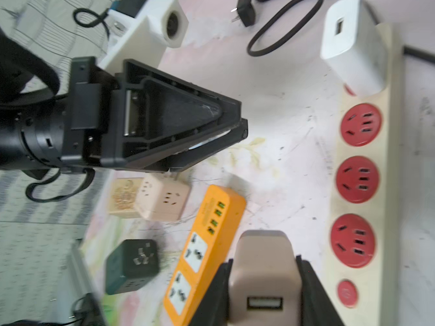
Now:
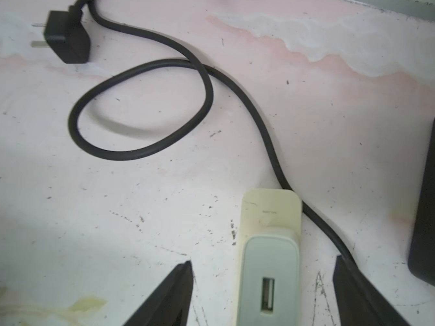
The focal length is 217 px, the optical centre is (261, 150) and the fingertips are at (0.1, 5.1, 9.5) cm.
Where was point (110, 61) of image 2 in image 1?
[265, 17]
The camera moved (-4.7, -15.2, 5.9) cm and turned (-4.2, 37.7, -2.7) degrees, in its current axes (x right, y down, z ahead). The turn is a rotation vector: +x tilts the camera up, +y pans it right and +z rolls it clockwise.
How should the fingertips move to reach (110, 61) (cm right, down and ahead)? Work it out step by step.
In image 1: (265, 17)
Lens distortion: small, but non-square pixels can throw off triangulation
Depth by eye ≈ 22.2 cm
Right of the camera ≈ -15.4 cm
Down from the camera ≈ -8.5 cm
From the fingertips = (right, down, depth) − fingertips = (-15.4, -8.5, 22.2) − (0.1, 5.1, 9.5) = (-15.5, -13.6, 12.7) cm
Would closing now pinch that exact spot? no
